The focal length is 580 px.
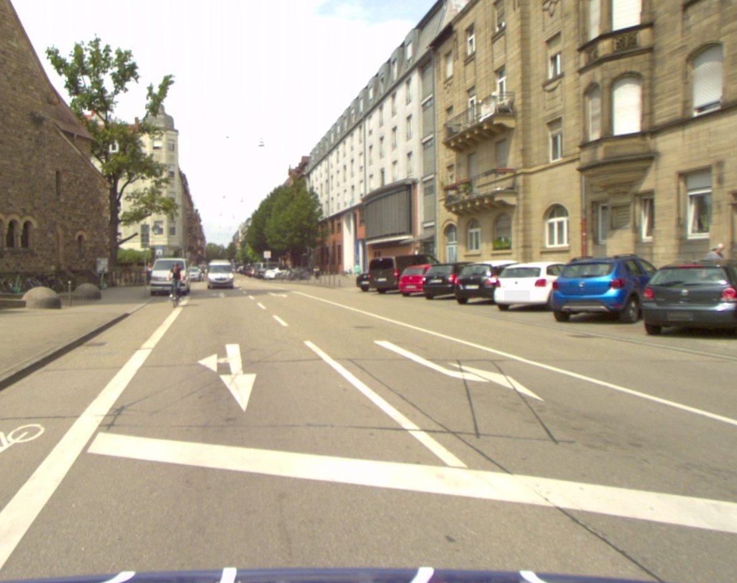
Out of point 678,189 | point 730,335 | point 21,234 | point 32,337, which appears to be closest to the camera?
point 32,337

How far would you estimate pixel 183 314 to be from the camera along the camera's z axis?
61.2 feet

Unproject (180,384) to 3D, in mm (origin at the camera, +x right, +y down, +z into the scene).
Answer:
(-2640, 1300, 7673)

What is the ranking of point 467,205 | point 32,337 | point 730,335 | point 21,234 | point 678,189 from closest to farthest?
point 32,337 → point 730,335 → point 678,189 → point 21,234 → point 467,205

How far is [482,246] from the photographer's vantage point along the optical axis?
3424cm

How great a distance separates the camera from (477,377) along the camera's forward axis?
9.13m

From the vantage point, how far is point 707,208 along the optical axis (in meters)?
22.1

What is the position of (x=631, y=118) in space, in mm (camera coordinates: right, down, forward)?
(8530, -5944, 22585)

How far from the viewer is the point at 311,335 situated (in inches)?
520

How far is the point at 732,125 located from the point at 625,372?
41.3ft

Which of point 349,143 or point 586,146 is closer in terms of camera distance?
point 586,146

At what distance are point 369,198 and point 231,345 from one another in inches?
1680

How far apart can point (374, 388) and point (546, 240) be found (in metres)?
22.4

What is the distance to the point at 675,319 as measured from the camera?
1284 cm

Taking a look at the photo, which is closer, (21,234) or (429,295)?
(429,295)

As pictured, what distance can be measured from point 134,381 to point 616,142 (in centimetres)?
1977

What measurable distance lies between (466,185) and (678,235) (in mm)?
14945

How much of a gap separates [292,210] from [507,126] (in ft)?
137

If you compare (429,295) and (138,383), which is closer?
(138,383)

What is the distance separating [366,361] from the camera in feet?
32.4

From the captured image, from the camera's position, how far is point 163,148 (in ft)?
224

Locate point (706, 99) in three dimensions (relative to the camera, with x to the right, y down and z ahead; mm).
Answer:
(9750, -5860, 20523)

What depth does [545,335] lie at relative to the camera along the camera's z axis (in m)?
15.1
